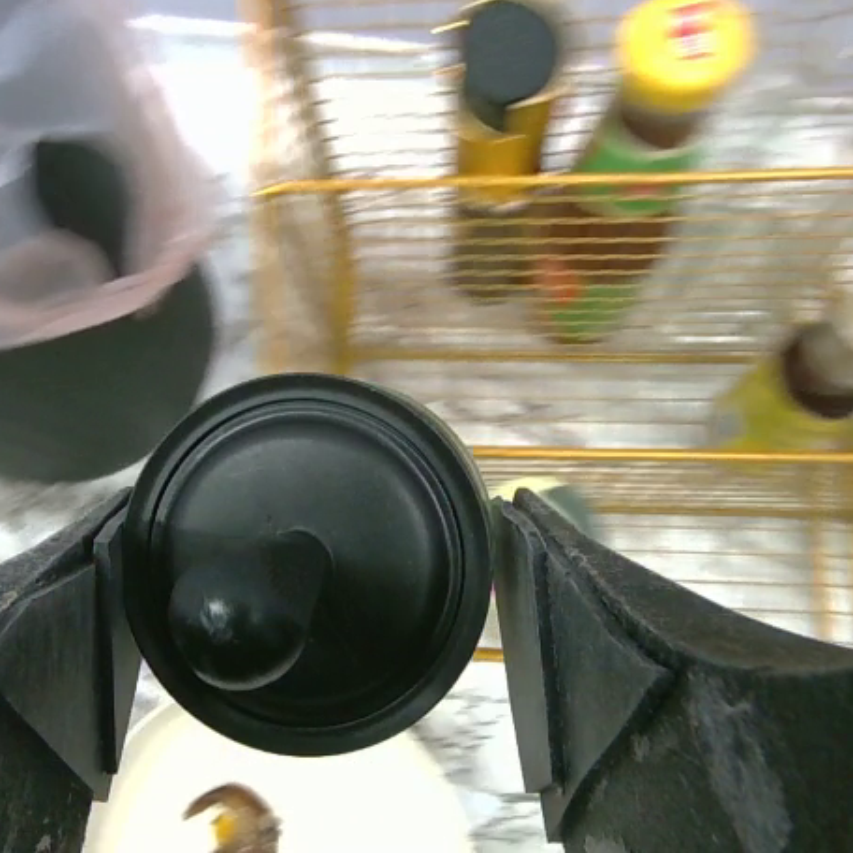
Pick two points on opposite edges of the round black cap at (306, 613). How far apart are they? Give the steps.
Physical size ≈ 6.3 cm
Edges: (306, 375), (306, 754)
Size in pixels = 754 - 375 = 379 px
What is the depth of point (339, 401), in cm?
12.1
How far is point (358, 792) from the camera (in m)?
0.37
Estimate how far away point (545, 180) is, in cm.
22.9
